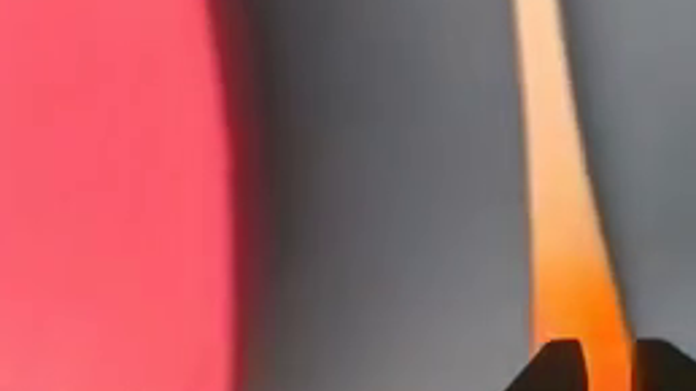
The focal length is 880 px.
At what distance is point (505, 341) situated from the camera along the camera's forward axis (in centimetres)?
12.0

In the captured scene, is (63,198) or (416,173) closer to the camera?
(416,173)

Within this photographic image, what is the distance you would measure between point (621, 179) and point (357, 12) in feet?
0.133

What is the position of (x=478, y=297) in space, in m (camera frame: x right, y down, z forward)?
(0.018, 0.014, 0.120)

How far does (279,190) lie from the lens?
130 mm

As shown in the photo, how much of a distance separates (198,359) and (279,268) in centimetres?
1.9

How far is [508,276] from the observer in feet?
0.386

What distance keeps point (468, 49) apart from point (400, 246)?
0.029 m

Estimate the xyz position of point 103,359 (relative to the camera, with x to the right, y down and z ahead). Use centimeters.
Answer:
(-3.7, 2.6, 14.6)

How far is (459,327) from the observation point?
12.3cm

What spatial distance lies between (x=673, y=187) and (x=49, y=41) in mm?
89

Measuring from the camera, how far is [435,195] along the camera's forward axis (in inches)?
4.70

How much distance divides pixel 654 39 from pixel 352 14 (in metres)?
0.040

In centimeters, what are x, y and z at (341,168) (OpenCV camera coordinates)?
(0.0, -0.4, 12.4)

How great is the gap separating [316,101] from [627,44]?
0.043m

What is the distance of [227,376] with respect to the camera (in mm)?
136

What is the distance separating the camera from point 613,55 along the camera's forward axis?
10.4cm

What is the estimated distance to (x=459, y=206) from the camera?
11.8 cm

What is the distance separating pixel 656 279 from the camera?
108 millimetres
